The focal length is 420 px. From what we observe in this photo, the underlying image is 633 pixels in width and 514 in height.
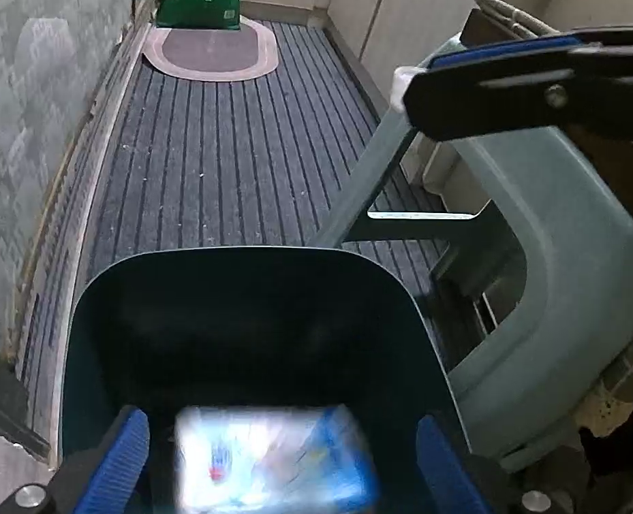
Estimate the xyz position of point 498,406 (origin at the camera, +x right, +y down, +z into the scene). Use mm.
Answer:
(117, 91, 236)

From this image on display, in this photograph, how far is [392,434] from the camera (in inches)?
11.89

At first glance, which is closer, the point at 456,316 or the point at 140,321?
the point at 140,321

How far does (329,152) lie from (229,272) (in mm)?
633

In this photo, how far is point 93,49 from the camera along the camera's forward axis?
54.9 centimetres

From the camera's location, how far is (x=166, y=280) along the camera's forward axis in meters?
0.265

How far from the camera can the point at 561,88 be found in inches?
2.83

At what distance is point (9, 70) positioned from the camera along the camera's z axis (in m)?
0.271

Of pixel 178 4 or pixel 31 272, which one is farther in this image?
pixel 178 4

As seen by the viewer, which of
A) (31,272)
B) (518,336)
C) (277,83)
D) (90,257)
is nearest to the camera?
(518,336)

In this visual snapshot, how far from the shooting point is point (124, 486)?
0.085m

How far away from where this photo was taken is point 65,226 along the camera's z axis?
46.1cm

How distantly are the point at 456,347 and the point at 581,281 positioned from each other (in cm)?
47.0

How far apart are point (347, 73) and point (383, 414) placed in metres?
1.081

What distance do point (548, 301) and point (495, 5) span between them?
0.194m

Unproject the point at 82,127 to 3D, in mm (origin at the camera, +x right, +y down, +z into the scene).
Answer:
(-346, -206, 541)

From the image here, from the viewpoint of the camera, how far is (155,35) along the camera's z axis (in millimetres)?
1035

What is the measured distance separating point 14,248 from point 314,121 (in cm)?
72.8

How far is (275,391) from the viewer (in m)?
0.428

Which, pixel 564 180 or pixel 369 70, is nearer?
pixel 564 180

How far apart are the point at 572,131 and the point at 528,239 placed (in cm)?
6.8

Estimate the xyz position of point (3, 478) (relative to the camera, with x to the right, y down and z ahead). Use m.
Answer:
(-0.201, 0.139, 0.185)

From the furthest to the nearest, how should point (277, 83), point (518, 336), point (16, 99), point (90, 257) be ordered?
1. point (277, 83)
2. point (90, 257)
3. point (16, 99)
4. point (518, 336)
